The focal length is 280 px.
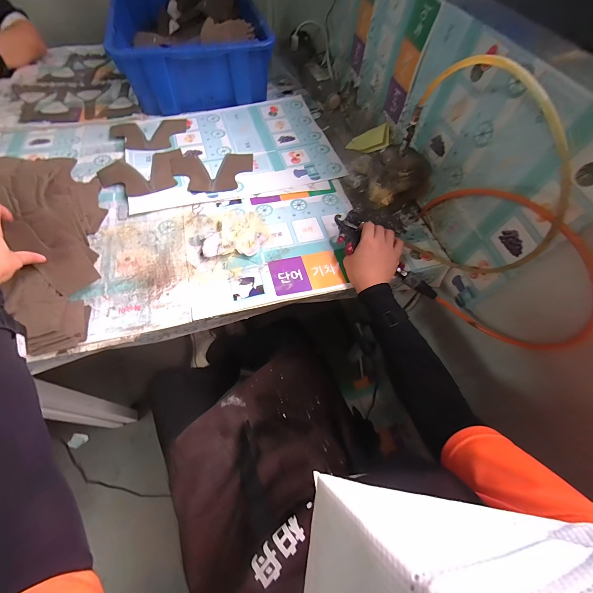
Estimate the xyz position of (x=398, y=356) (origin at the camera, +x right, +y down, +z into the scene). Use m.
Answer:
(0.168, 0.099, 0.454)

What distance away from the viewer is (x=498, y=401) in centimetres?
53.1

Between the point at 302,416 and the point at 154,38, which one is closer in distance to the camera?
the point at 302,416

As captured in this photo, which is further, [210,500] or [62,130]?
[62,130]

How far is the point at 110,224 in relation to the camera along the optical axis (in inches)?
23.18

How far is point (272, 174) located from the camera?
688mm

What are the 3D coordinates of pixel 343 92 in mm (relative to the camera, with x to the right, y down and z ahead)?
(146, -633, 854)

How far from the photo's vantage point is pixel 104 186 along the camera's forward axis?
64.3 cm

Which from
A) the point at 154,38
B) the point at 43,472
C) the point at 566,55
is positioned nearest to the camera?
the point at 43,472

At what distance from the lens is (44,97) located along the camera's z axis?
821 mm

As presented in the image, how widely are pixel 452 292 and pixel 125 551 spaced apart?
111.6 cm

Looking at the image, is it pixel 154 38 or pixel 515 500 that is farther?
pixel 154 38

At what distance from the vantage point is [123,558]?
30.38 inches

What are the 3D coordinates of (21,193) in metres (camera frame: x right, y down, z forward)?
(-0.460, -0.173, 0.461)

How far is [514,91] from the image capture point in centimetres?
40.1

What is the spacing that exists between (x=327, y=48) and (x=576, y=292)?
1.011 meters

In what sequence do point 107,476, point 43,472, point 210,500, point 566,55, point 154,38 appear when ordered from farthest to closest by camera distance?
point 107,476 > point 154,38 > point 210,500 > point 566,55 > point 43,472

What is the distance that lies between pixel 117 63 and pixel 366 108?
659 millimetres

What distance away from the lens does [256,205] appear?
635mm

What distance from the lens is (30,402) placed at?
0.305 metres

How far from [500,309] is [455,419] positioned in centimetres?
22.1

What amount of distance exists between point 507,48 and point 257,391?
2.554 ft

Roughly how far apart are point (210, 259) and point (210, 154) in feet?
1.114
